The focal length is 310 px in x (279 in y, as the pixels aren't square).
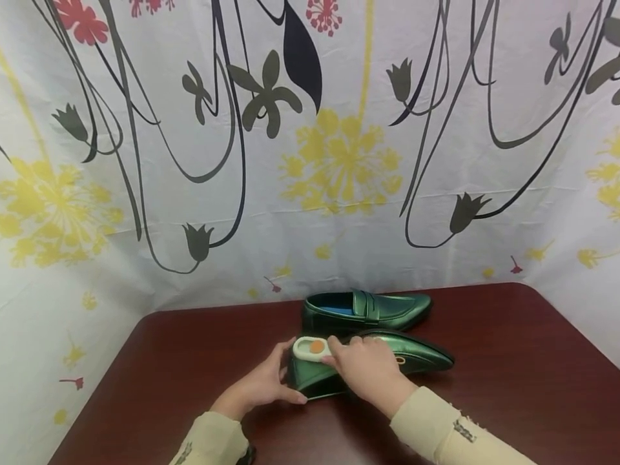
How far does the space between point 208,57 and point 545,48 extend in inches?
21.35

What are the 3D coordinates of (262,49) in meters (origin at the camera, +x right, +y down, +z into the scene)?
(-0.077, -0.331, 0.500)

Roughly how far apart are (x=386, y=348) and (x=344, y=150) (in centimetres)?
39.2

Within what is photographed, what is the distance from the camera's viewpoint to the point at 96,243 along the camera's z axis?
0.617 meters

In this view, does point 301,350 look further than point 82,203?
No

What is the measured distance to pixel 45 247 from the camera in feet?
1.764

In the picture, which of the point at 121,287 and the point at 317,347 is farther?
the point at 121,287

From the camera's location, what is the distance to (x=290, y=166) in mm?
606

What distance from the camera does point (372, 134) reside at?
22.52 inches

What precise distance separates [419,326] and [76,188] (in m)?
0.779

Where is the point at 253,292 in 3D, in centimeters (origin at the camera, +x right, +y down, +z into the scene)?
(-14.2, 16.8, 77.7)

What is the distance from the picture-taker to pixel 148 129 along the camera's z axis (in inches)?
21.96

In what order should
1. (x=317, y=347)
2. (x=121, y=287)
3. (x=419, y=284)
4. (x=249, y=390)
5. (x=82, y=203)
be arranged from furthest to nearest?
(x=419, y=284) > (x=121, y=287) > (x=82, y=203) > (x=317, y=347) > (x=249, y=390)

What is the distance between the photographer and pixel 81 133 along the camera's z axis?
547 millimetres

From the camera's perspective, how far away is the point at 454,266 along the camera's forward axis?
2.540ft

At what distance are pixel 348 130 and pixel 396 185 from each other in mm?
159

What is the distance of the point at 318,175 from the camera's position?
0.620 meters

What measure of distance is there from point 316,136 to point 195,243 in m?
0.367

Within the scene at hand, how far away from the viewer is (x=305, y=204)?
2.133ft

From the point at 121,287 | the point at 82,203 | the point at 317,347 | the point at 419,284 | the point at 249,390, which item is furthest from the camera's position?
the point at 419,284

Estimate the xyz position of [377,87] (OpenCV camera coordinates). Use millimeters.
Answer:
(114, -275, 528)

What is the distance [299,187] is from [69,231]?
437 mm

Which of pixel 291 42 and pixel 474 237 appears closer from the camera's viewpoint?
pixel 291 42
